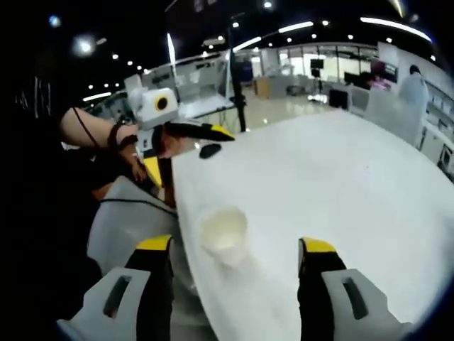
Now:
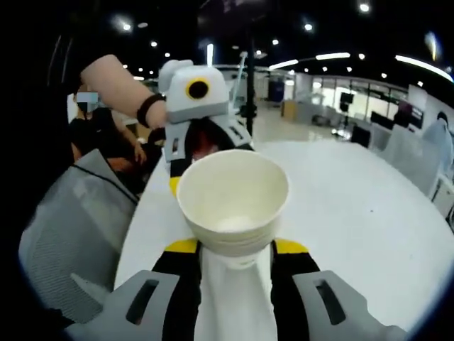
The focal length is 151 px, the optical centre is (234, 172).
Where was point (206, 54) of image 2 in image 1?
[168, 52]
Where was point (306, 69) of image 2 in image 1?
[270, 44]
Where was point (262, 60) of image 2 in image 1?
[224, 44]
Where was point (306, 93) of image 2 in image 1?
[275, 67]
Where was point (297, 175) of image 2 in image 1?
[301, 151]
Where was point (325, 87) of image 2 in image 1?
[292, 57]
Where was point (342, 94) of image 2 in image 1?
[312, 60]
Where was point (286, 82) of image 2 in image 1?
[252, 59]
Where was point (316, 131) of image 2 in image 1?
[292, 101]
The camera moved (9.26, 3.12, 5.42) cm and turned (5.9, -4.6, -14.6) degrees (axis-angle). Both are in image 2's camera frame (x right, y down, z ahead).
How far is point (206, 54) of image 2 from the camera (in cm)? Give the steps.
In image 1: (168, 52)
Lens distortion: too large to triangulate
Estimated depth ≈ 407.5 cm
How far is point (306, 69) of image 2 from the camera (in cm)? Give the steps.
In image 1: (270, 44)
Lens distortion: too large to triangulate
Estimated depth ≈ 427.6 cm
